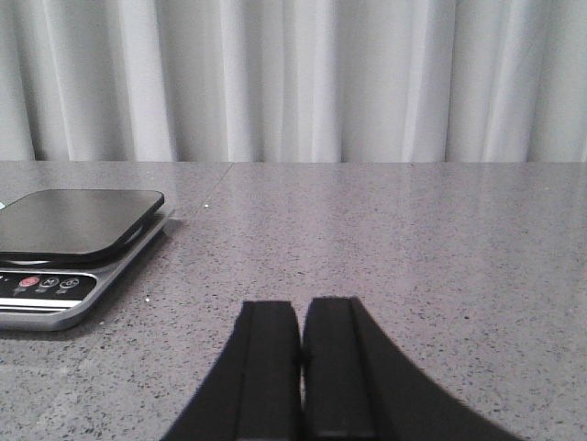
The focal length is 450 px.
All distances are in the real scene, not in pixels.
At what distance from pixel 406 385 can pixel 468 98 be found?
0.70 m

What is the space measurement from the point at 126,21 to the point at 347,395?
727mm

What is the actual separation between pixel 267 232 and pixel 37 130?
0.53m

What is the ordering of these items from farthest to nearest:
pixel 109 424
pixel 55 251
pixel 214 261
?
pixel 214 261, pixel 55 251, pixel 109 424

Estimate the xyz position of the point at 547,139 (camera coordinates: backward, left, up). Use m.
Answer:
(-0.710, -0.399, 0.110)

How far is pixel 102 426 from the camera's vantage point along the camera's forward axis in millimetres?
236

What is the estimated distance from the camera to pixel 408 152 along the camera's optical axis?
2.388 feet

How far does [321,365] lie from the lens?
0.08 m

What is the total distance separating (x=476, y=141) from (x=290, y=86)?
1.007ft

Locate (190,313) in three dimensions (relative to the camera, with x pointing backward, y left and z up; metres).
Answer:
(-0.329, 0.073, -0.075)

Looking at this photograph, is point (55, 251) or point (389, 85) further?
point (389, 85)

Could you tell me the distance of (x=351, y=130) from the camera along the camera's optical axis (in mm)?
731

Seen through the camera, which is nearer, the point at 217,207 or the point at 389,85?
the point at 217,207

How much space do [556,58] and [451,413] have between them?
0.75 metres

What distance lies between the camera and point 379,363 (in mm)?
78

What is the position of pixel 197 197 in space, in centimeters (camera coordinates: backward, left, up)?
(-56.3, 11.6, 1.5)

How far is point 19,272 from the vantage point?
0.34 meters

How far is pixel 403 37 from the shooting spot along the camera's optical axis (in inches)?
26.40

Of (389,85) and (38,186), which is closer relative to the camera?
(38,186)

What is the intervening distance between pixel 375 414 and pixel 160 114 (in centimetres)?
71.3

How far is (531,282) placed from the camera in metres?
0.38

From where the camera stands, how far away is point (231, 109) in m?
0.72

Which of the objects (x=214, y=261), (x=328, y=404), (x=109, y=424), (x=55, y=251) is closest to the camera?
(x=328, y=404)
